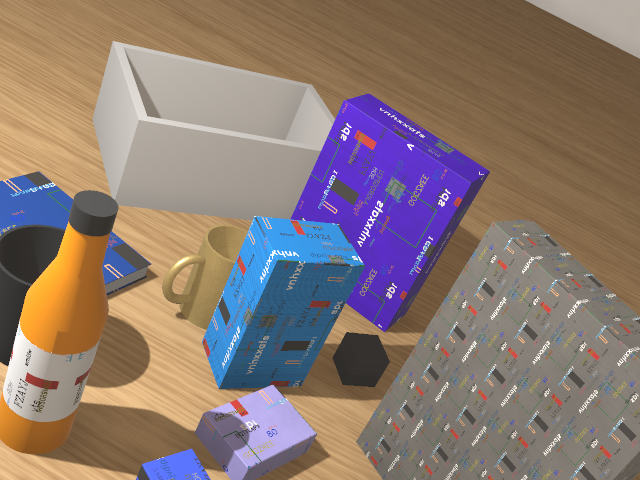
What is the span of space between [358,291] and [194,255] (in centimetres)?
24.4

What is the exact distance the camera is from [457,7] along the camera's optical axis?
8.332 feet

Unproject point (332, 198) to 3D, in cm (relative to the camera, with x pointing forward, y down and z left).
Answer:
(91.8, -4.9, -1.5)

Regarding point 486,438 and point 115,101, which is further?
point 115,101

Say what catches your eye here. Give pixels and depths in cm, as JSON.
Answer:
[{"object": "cube", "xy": [360, 359], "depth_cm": 81.2}, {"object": "box", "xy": [389, 201], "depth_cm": 88.0}]

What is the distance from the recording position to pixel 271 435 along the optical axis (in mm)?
694

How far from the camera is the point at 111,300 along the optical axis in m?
0.797

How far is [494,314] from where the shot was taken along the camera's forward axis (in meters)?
0.630

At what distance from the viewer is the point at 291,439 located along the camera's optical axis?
0.699 metres

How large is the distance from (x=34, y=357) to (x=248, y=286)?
0.695 ft

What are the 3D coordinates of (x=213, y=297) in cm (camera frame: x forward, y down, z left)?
(79.3, 5.9, 11.0)

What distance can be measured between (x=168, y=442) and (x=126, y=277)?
0.675ft

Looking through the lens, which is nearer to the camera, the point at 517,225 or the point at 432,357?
the point at 517,225

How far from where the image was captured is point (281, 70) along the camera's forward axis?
4.890ft

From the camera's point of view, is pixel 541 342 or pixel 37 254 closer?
pixel 541 342

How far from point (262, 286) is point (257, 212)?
13.27 inches

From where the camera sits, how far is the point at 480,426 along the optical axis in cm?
64.8

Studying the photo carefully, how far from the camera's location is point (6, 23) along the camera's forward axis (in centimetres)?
120.2
